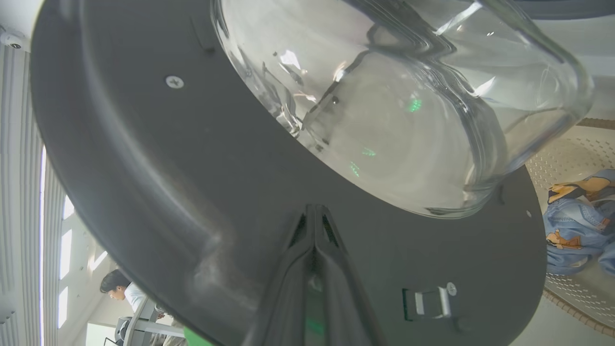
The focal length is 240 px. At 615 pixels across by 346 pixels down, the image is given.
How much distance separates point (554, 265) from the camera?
0.339m

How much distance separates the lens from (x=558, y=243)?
1.075 ft

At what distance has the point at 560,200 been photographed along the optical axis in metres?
0.301

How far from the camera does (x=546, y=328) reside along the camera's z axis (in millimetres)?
346

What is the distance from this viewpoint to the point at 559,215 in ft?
0.994
